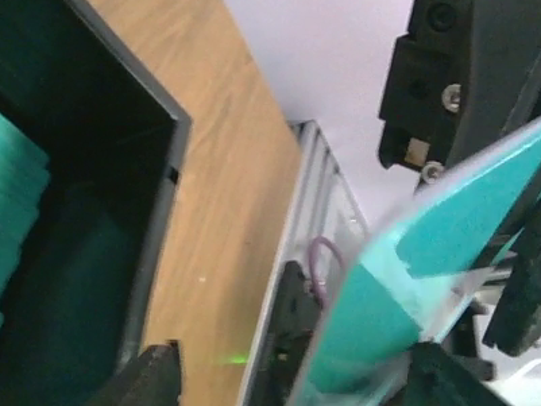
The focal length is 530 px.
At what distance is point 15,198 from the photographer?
0.725 feet

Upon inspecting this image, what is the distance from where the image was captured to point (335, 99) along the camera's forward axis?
1.933ft

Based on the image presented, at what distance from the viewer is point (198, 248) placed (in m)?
0.363

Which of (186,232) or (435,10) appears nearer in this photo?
(435,10)

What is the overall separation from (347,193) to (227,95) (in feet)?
0.899

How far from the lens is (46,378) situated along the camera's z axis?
183 millimetres

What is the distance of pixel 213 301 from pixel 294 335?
0.103 m

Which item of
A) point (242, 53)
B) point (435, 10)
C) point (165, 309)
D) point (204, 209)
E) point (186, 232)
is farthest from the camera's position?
point (242, 53)

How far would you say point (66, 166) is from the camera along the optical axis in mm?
242

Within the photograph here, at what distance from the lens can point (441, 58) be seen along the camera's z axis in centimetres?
14.3

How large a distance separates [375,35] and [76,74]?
0.385 m

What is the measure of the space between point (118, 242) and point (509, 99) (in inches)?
5.96

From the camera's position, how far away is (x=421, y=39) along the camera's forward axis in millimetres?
143

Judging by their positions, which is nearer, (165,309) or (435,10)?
(435,10)

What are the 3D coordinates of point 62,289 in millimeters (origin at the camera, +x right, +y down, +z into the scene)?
(-79, 33, 205)

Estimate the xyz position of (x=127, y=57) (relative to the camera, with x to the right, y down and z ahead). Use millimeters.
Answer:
(-55, -57, 205)

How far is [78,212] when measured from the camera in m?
0.227
